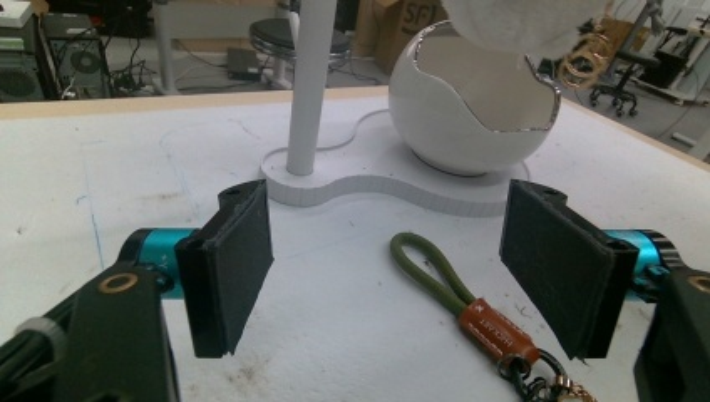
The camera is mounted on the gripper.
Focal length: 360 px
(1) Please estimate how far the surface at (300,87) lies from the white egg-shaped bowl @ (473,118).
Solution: Around 4.6 inches
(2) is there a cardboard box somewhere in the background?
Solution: yes, there is
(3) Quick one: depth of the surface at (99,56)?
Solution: Around 48.4 inches
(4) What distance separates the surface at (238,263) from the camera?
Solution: Around 3.2 inches
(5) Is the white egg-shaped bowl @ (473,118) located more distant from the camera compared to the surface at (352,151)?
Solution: No
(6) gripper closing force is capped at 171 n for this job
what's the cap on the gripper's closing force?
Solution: 171 n
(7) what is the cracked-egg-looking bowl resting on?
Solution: it's sitting on a wavy-edged white base.
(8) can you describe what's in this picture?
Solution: a robot gripper with two black fingers is over a white tabletop, with some lab clutter in the background.
